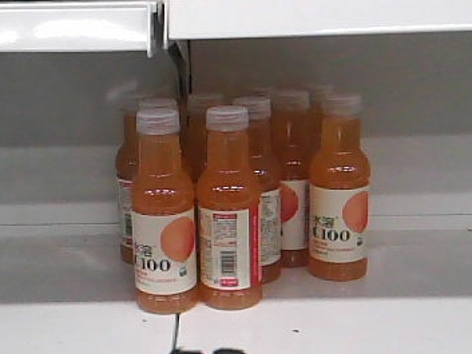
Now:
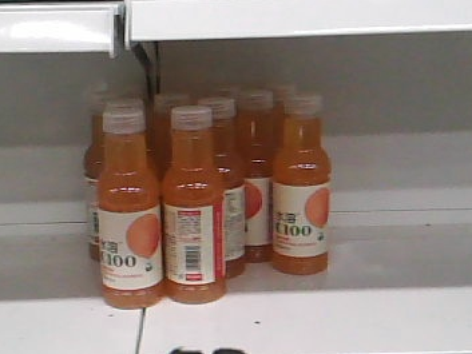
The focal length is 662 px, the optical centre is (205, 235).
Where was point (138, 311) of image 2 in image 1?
[172, 317]
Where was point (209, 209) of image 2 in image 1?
[245, 212]
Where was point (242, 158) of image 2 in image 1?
[278, 160]
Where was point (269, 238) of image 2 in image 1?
[305, 242]
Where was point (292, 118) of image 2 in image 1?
[330, 119]
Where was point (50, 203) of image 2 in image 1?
[82, 205]
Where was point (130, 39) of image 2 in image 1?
[168, 37]
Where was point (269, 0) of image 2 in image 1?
out of view
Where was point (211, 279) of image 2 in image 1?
[247, 285]
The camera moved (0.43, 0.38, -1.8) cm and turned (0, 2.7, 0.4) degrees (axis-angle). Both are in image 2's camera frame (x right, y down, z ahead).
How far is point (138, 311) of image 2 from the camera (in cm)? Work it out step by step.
Same point in image 1: (172, 317)
Lens distortion: small
Corrected for the turn = (172, 317) rotated by (0, -2.7, -0.4) degrees = (141, 318)
Shift in y = 318 - 311 = 7 px, too small to triangulate
Estimated depth ~ 66.9 cm
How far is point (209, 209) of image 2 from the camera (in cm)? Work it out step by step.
Same point in image 1: (245, 212)
Lens distortion: small
Corrected for the turn = (245, 212) rotated by (0, -2.7, -0.4) degrees = (214, 212)
Shift in x = 214 - 209 = 5 px, too small to triangulate
Estimated depth ~ 64.9 cm
